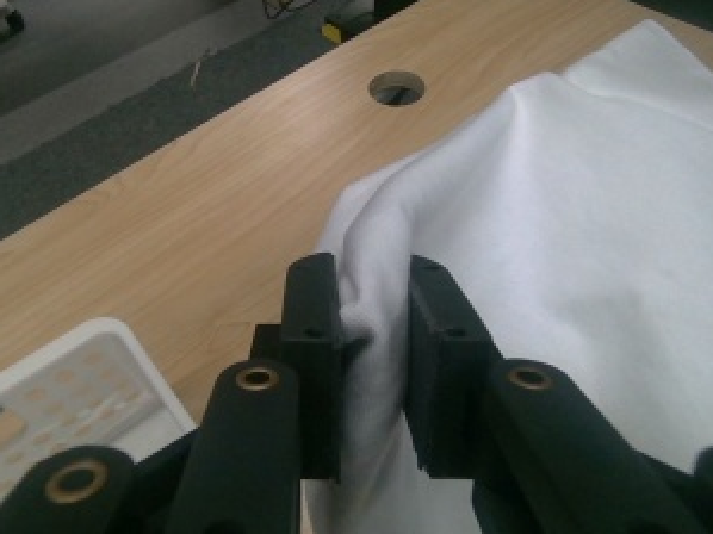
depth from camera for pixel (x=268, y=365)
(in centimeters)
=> 7.3 cm
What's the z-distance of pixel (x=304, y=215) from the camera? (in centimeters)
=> 37.9 cm
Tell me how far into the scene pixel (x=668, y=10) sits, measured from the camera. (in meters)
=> 0.533 m
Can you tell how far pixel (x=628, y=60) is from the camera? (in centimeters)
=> 16.1 cm
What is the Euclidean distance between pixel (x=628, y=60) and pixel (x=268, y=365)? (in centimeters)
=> 14.9 cm
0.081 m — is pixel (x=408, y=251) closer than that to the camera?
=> nope
